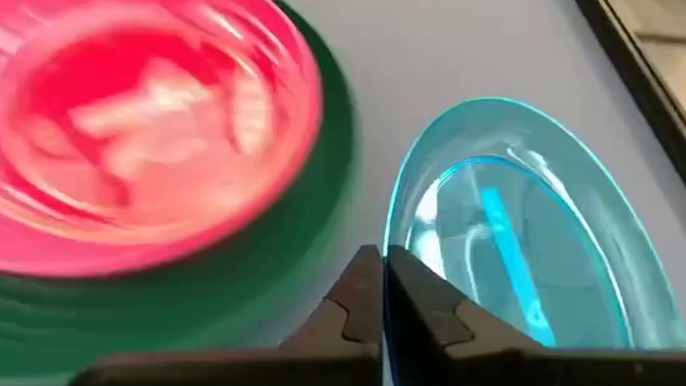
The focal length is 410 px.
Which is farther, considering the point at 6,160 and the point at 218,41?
the point at 218,41

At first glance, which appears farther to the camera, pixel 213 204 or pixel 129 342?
pixel 213 204

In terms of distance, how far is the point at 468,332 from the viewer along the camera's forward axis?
0.06 meters

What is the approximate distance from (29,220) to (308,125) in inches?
4.72

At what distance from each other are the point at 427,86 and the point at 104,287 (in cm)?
25.3

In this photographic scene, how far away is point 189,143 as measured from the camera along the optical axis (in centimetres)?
20.1

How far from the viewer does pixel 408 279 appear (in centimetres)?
8.3

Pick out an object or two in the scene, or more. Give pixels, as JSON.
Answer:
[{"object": "blue plate", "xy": [529, 255]}]

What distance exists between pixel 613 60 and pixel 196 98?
0.39 m

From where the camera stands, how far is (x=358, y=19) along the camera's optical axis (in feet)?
1.10

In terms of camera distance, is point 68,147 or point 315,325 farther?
point 68,147

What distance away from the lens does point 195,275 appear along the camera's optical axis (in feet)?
0.58

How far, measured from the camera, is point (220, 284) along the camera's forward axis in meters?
0.18

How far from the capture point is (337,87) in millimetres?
253

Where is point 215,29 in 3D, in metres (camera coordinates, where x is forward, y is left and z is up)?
(0.227, 0.071, 0.091)

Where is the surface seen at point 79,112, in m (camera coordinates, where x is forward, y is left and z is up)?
(0.198, 0.129, 0.040)

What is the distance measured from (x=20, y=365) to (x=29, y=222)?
0.174ft

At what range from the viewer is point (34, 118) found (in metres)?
0.19
